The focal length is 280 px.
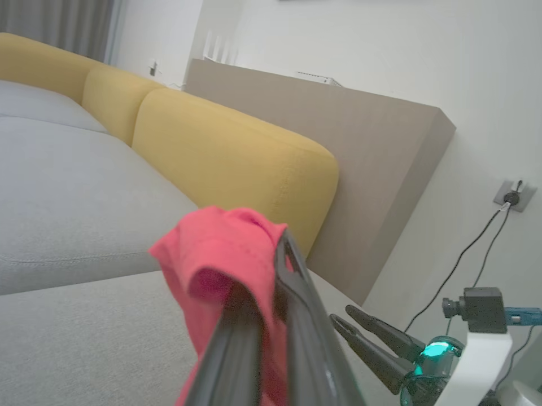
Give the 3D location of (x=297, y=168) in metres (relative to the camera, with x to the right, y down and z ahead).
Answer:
(0.076, -0.098, 0.801)

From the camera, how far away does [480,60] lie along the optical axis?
3.064ft

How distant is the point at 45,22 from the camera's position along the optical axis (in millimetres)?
2606

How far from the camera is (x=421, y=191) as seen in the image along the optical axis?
3.293 ft

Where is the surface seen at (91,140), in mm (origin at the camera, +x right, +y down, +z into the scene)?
(-773, -271, 1181)

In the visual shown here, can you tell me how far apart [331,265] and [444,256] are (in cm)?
40.9

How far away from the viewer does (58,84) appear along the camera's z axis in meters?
2.152

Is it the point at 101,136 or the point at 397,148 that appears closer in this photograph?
the point at 397,148

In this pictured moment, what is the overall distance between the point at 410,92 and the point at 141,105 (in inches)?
50.86

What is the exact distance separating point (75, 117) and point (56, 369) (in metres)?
1.669

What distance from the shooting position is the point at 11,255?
46.0cm

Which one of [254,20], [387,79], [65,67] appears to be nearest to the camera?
[387,79]

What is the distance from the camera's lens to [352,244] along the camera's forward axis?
94.4 centimetres

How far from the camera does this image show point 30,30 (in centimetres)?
255.2

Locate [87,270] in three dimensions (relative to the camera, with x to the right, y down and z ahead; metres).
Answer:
(-0.358, 0.132, 0.524)

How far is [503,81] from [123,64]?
111.61 inches

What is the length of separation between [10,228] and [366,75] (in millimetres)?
1313

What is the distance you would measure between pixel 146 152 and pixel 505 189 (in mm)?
1483

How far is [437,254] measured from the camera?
0.993 meters

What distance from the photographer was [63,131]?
1153mm

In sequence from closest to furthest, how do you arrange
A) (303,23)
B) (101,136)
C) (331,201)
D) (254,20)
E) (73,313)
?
(73,313) < (331,201) < (101,136) < (303,23) < (254,20)

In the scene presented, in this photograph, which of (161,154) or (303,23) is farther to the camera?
(303,23)

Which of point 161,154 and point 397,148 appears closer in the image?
point 397,148
